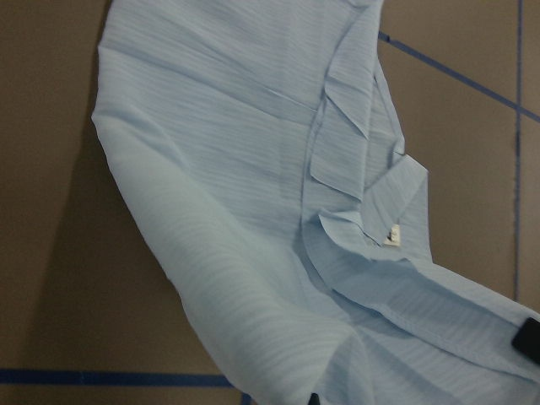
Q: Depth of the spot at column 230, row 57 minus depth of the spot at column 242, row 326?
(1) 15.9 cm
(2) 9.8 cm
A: 1
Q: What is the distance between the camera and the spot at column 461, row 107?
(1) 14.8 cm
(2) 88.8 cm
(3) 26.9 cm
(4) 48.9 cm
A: 4
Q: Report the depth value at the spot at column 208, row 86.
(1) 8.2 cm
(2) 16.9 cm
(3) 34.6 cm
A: 3
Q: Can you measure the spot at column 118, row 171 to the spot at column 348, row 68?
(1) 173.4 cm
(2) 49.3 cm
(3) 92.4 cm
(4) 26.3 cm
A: 4
